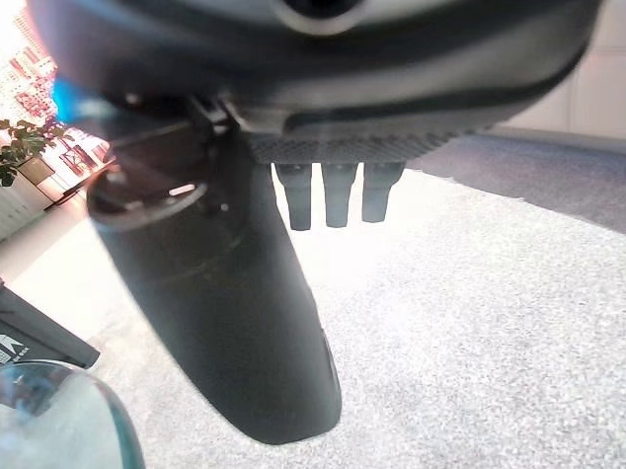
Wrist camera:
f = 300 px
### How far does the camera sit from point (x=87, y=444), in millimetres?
About 176 mm.

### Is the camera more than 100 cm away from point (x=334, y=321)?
No.

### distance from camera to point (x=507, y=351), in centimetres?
About 41.1 cm.

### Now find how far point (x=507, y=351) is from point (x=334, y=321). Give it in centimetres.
About 29.0 cm.

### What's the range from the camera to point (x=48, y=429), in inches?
About 8.0 in.

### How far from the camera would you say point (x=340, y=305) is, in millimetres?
About 613 mm.

